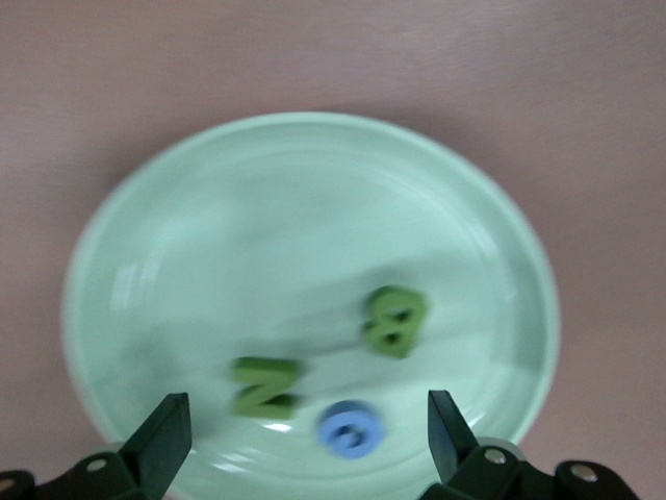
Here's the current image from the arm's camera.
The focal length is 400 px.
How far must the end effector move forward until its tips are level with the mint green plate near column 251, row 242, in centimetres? approximately 1.6 cm
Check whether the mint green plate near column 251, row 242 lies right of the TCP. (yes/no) no
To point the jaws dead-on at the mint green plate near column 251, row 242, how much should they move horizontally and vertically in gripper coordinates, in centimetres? 2.5 cm left, then 6.2 cm up
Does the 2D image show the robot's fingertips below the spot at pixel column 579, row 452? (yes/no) no
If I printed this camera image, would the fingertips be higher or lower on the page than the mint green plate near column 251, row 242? lower
